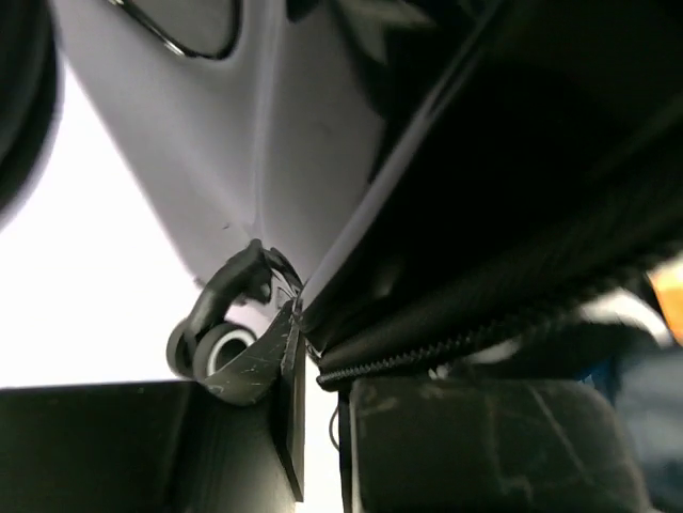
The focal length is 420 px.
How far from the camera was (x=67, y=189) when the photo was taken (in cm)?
35.5

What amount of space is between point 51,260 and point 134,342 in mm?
115

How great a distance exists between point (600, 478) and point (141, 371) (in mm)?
484

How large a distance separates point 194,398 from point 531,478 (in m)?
0.029

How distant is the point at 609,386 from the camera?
322 millimetres

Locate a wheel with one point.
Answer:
(219,346)

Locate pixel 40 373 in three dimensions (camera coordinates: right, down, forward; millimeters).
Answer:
(-279, 102, 379)

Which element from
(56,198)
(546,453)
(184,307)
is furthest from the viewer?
(184,307)

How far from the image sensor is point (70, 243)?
0.370 metres

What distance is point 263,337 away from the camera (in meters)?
0.105

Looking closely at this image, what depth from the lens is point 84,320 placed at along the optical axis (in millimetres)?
395

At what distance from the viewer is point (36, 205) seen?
34.7 cm

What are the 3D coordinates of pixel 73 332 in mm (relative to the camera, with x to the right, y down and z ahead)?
(-257, 67, 391)

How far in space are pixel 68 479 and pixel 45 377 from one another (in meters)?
0.445

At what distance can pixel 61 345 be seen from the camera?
38.7 cm

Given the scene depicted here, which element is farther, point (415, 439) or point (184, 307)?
point (184, 307)

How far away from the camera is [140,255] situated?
0.408m
